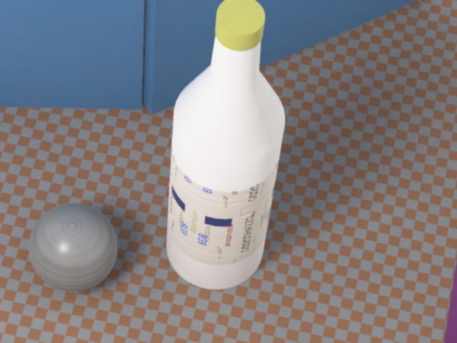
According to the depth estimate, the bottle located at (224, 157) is 1.04 m from the camera.
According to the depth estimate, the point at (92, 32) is 1.19 m from the camera.
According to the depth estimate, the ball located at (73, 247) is 1.14 m from the camera.
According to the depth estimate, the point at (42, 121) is 1.27 m from the camera.
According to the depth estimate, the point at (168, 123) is 1.28 m from the camera.
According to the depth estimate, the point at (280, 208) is 1.24 m from the camera.
